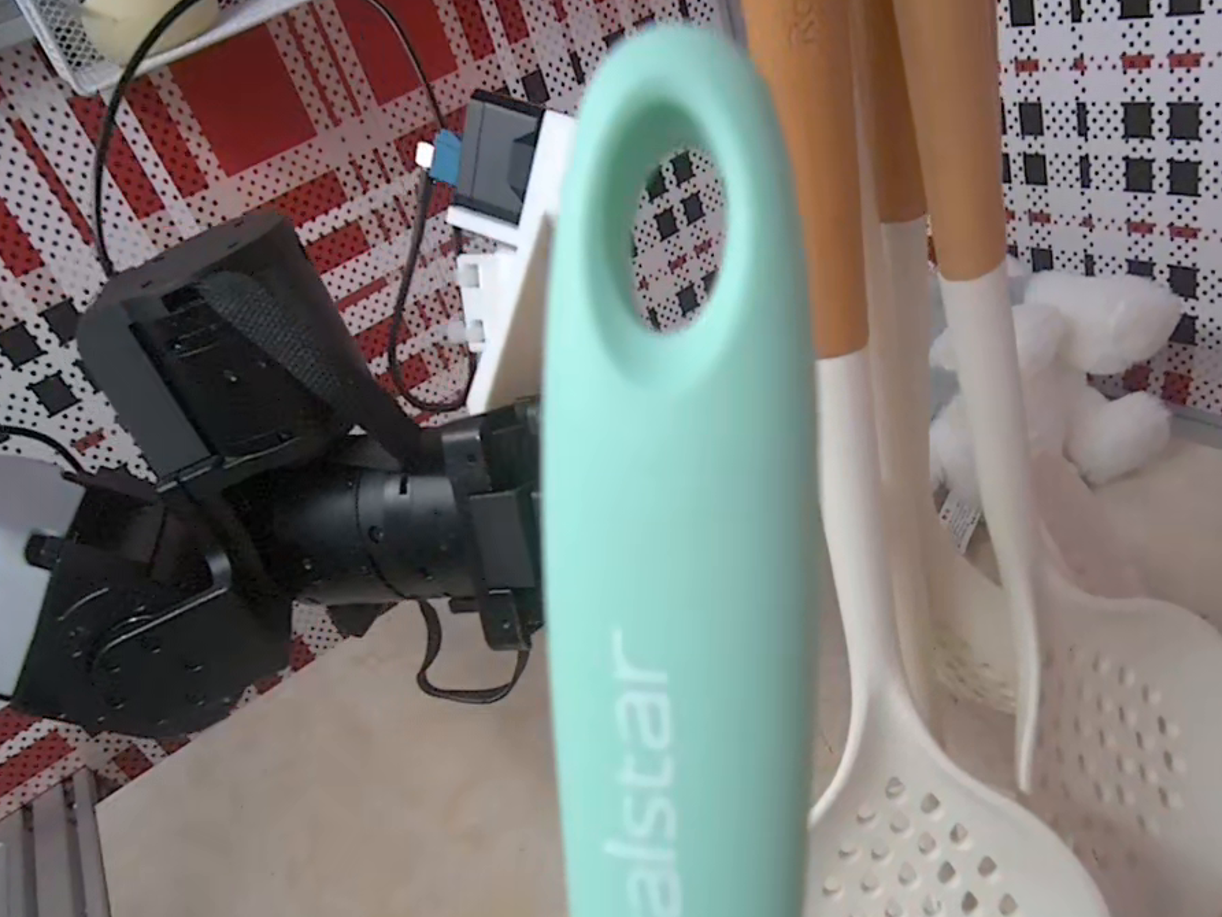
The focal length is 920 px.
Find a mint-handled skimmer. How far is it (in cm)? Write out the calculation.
Location: (678, 658)
Edges: (554, 722), (813, 722)
Apparent size = 813 − 554 = 259 px
True size ≈ 2.1 cm
Depth = focal length × true size ÷ apparent size = 920 × 2.1 ÷ 259 = 7.5 cm
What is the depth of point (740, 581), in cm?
6.9
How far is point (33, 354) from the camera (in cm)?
59.8
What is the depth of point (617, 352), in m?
0.067
